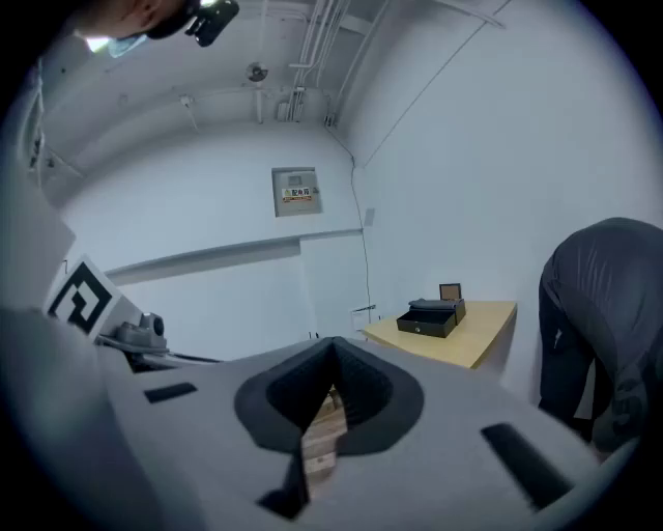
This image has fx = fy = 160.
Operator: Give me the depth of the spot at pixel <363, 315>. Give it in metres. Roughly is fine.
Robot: About 1.43 metres from the camera.
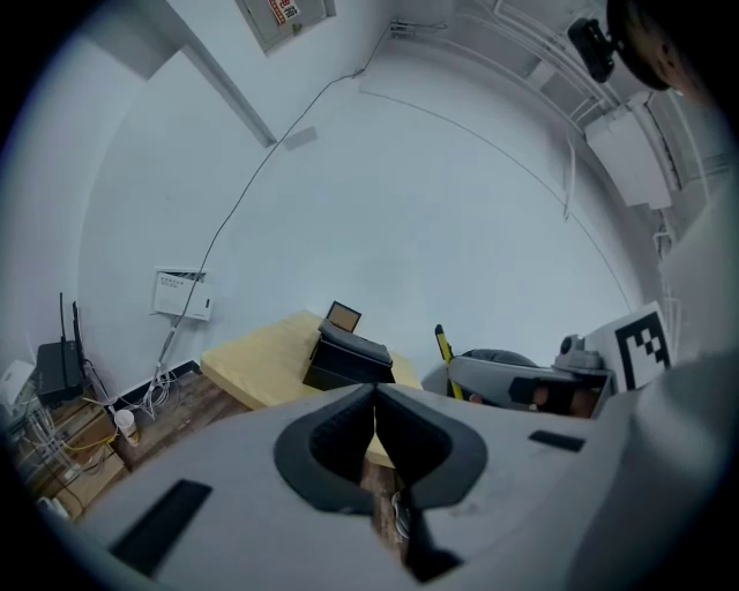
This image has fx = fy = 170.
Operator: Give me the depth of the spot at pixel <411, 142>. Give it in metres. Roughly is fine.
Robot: About 0.78 metres from the camera.
